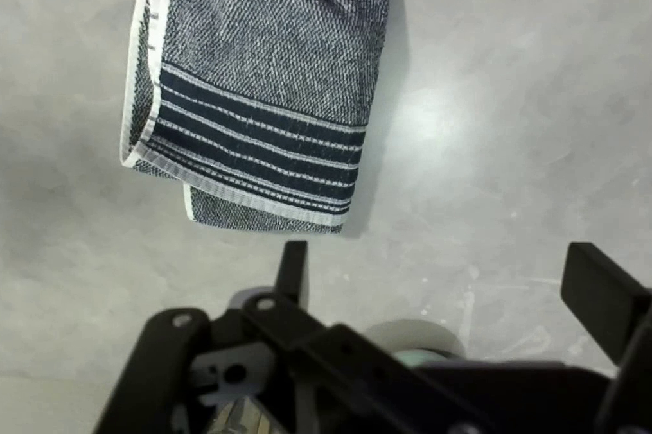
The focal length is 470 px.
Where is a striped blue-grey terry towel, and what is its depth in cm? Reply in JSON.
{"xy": [271, 68], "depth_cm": 39.7}
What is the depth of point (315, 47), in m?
0.390
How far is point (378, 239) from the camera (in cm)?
54.5
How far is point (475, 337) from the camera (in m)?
0.627
